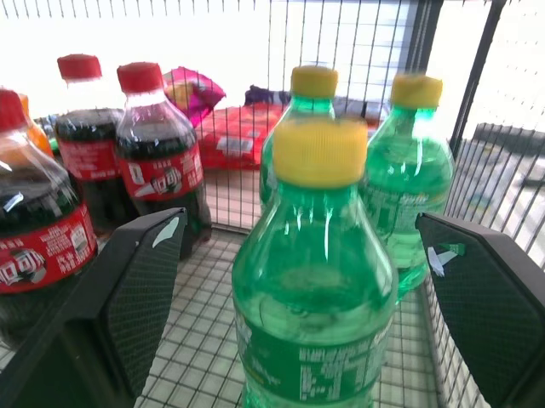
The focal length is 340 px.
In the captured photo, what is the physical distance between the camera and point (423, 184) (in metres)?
0.20

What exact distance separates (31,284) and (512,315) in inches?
8.20

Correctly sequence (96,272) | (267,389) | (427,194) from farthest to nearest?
(427,194) > (267,389) > (96,272)

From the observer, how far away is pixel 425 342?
22.9 cm

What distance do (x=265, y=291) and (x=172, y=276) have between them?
0.097 ft

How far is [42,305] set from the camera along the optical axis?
18.7 centimetres

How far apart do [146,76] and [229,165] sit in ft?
0.76

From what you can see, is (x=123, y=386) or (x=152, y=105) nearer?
(x=123, y=386)

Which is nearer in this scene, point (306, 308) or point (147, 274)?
point (147, 274)

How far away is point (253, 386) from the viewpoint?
0.13m

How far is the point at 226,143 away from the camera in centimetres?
45.2

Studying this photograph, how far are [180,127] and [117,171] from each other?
7.3cm

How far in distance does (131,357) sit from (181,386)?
161 millimetres

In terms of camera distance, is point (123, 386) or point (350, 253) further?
point (350, 253)

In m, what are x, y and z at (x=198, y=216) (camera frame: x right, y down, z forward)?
(-0.058, 0.011, 0.282)

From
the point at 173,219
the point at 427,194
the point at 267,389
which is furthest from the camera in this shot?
the point at 427,194

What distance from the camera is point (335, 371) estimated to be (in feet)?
0.34

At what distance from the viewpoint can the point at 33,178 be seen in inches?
6.84

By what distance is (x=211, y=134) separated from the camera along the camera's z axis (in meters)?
0.46

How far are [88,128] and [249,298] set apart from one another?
22.0cm

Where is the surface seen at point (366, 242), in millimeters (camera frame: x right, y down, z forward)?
(31, 12, 106)

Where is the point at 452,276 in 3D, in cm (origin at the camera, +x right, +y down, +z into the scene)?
(4.6, 1.8, 8.3)

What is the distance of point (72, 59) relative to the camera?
0.26 meters
